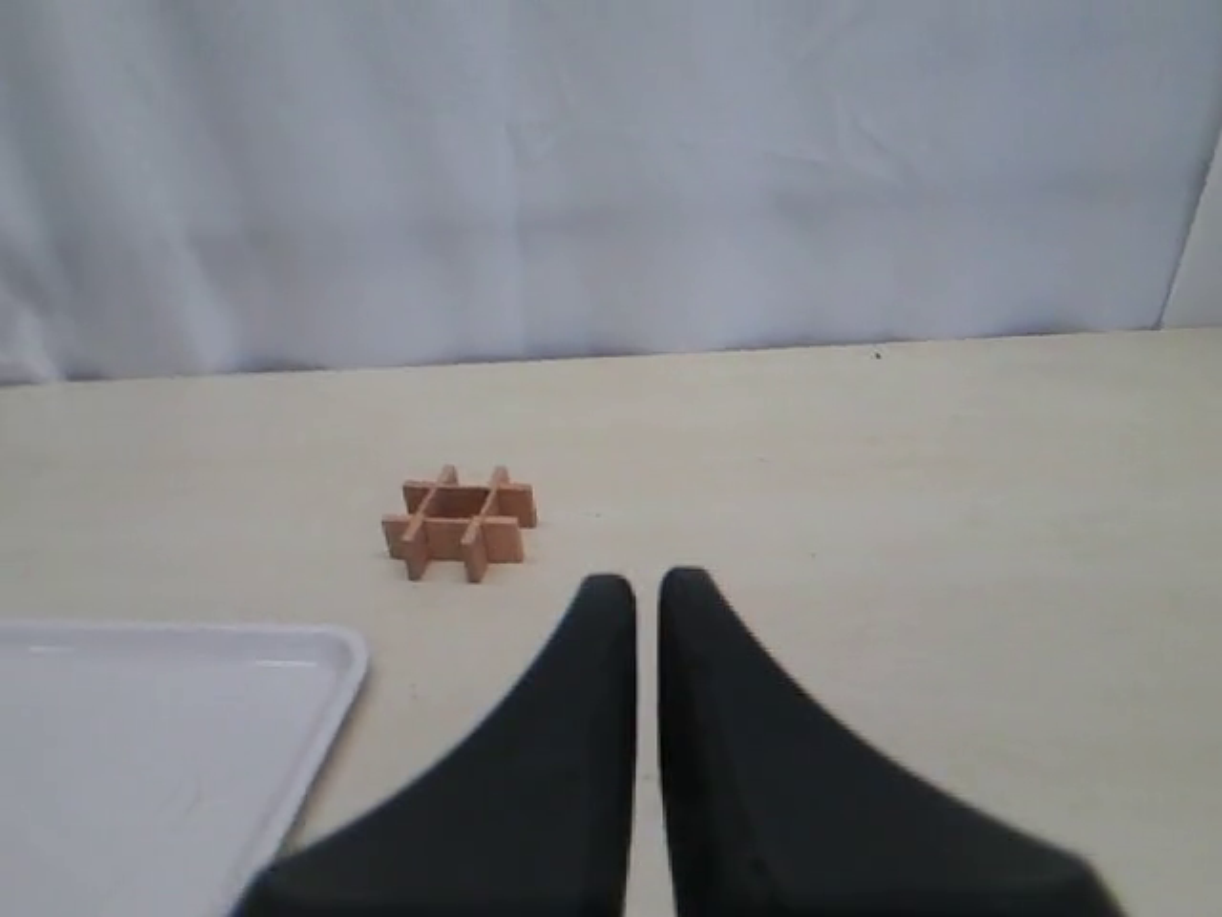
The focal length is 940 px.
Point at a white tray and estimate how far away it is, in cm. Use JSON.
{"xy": [163, 749], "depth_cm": 40.2}
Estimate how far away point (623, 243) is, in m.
0.68
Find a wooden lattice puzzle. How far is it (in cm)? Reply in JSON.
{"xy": [468, 524], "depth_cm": 49.2}
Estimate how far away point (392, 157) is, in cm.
66.3
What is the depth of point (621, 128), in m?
0.64
